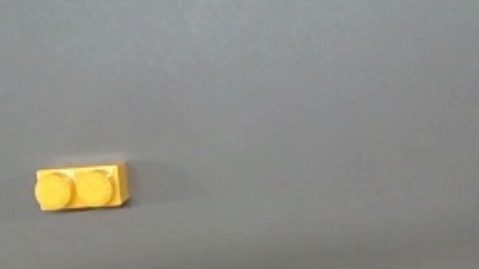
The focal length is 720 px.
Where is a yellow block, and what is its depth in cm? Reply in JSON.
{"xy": [63, 187], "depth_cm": 53.4}
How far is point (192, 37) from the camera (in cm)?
55.5
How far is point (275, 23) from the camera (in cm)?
55.1
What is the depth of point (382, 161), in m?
0.57
